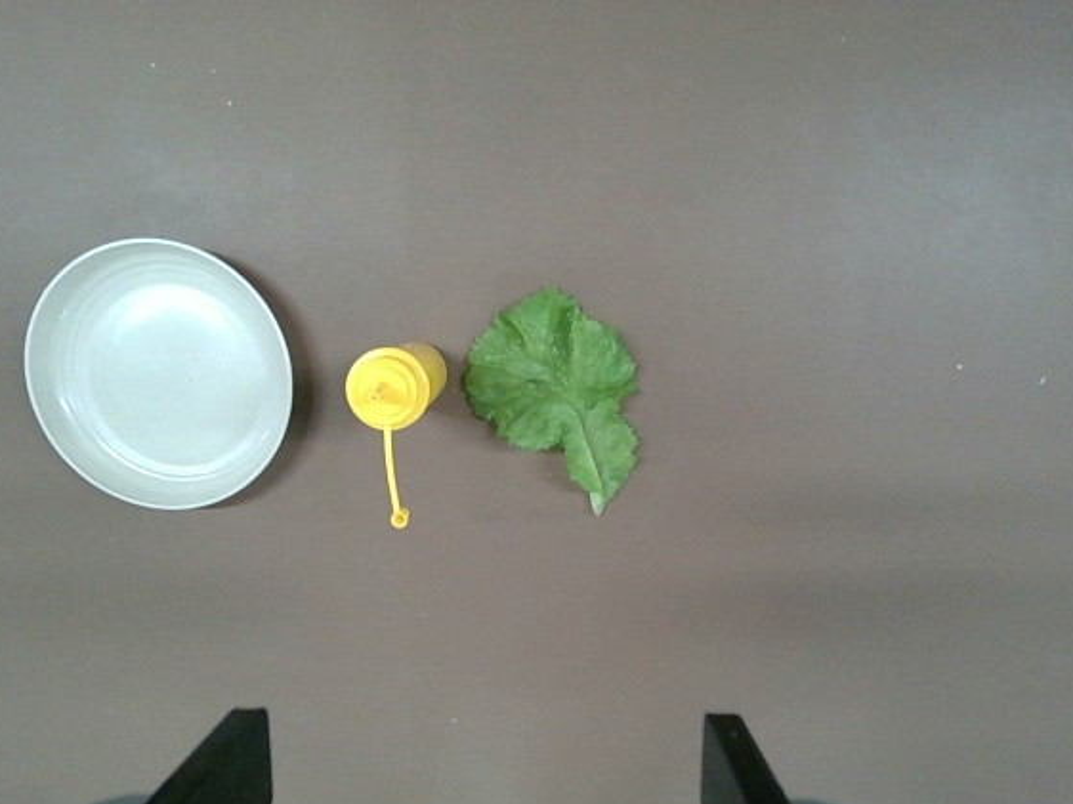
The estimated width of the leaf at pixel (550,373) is 14 cm.
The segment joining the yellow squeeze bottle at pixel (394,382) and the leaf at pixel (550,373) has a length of 16 cm.
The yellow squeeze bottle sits 41 cm from the camera.
